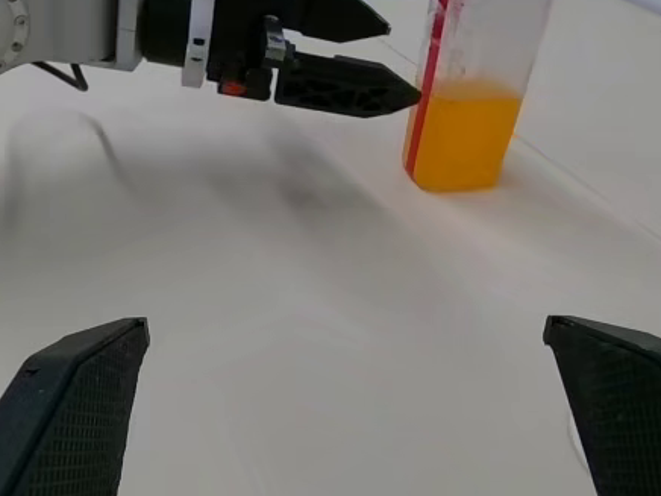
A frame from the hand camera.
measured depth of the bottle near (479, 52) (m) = 0.32
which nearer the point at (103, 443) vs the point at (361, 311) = point at (103, 443)
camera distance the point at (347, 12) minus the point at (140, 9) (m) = 0.06
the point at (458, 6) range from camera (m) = 0.30
